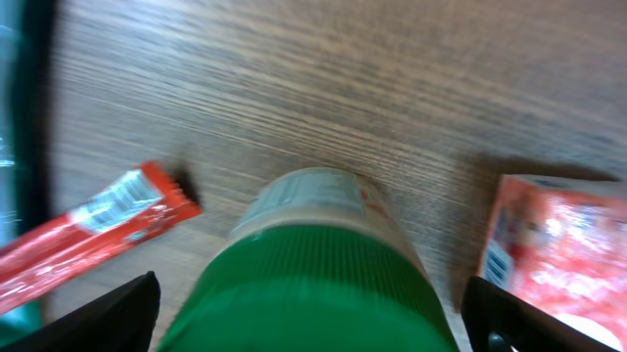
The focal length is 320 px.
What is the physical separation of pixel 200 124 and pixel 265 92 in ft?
0.102

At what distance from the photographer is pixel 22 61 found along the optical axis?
0.122 meters

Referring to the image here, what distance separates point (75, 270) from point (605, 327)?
8.46 inches

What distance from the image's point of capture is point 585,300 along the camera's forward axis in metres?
0.113

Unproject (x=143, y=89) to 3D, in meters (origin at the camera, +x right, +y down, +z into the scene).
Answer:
(-0.069, -0.036, 0.131)

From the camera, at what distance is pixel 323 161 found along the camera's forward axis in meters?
0.133

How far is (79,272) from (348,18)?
159 millimetres

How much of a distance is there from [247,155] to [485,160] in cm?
9.8

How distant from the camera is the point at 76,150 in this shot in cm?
14.0

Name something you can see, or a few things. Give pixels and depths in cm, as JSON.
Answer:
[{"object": "red box", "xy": [549, 243], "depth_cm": 10.6}, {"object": "green-capped bottle", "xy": [313, 264], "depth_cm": 6.5}]

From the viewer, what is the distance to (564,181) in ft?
0.383

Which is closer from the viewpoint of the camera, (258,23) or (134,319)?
(134,319)

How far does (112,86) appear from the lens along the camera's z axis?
0.131 meters

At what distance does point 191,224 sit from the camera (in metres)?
0.145

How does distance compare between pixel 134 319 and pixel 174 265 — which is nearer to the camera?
pixel 134 319

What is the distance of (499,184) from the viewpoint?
0.426 feet

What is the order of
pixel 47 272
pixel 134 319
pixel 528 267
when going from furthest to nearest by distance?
1. pixel 47 272
2. pixel 528 267
3. pixel 134 319

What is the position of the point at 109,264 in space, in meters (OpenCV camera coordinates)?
(-0.099, 0.044, 0.155)
